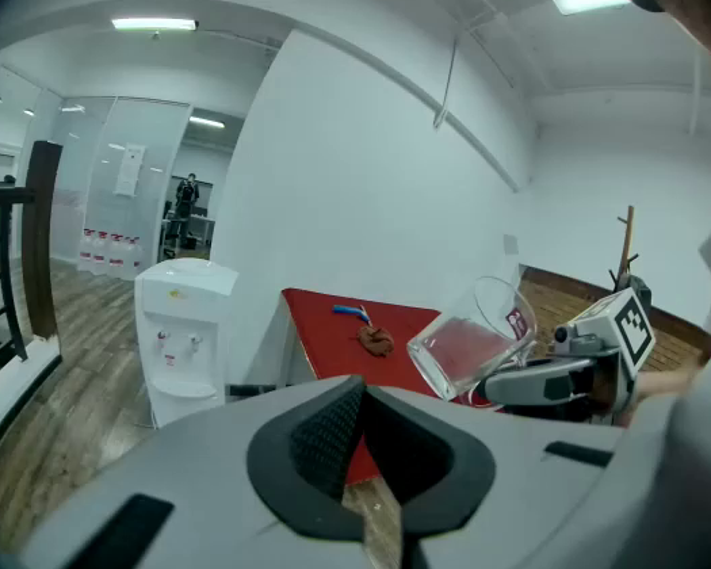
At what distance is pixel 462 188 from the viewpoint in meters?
1.357

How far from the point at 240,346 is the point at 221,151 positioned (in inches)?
187.82

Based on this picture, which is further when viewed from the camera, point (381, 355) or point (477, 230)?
point (477, 230)

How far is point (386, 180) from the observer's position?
43.96 inches

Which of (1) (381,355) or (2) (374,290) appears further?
(2) (374,290)

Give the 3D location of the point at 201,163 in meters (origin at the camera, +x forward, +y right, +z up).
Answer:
(3.557, -3.425, 2.702)

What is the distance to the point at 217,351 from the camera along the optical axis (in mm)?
592

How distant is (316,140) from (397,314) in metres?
1.032

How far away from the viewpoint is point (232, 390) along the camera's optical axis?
107.7 cm

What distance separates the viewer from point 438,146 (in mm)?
1183

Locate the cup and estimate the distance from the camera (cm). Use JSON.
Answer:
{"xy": [478, 342], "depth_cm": 14.2}

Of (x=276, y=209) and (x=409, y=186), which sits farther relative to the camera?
(x=409, y=186)

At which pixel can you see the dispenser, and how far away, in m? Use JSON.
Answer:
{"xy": [183, 342], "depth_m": 0.547}

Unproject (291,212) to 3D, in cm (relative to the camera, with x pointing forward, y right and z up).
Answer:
(97.2, -31.8, 36.3)

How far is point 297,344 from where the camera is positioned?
113.0 centimetres

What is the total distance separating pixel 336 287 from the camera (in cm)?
117.1

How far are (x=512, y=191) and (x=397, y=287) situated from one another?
1.631 metres

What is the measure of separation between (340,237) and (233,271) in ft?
1.878

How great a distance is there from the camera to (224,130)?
10.516 feet
